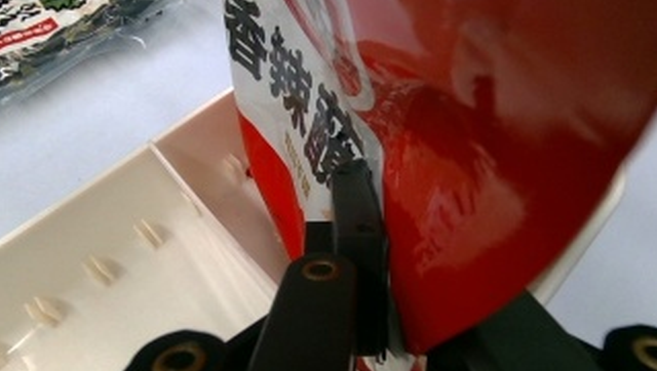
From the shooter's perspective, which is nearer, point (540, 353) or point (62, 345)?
point (540, 353)

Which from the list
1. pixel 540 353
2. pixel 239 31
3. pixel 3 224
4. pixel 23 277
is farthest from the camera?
pixel 3 224

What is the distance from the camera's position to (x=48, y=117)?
25.9 centimetres

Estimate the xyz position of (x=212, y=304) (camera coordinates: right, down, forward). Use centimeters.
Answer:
(-5.0, 5.2, 19.7)

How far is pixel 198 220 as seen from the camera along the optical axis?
21.5cm

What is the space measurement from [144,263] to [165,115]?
9.2cm

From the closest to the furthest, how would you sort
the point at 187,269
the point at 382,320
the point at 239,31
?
1. the point at 382,320
2. the point at 239,31
3. the point at 187,269

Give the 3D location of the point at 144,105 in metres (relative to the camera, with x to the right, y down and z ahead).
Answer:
(-0.108, -0.047, 0.261)

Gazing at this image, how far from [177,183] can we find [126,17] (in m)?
0.14

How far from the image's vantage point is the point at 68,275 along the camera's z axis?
187mm

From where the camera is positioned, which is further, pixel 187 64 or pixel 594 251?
pixel 187 64

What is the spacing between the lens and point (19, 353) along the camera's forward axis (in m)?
0.19

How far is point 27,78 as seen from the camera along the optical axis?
25.7cm

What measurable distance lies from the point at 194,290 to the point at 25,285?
0.209 ft

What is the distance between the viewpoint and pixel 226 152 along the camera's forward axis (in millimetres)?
211

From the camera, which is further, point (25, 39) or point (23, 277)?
point (25, 39)

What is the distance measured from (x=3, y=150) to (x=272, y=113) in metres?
0.19

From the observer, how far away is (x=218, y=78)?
0.27 meters

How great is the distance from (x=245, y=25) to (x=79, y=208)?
0.10m

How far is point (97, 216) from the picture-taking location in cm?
18.0

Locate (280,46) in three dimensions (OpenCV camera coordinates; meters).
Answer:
(-0.012, -0.036, 0.113)

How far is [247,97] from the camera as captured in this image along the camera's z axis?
6.39 inches

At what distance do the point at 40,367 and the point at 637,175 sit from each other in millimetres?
292
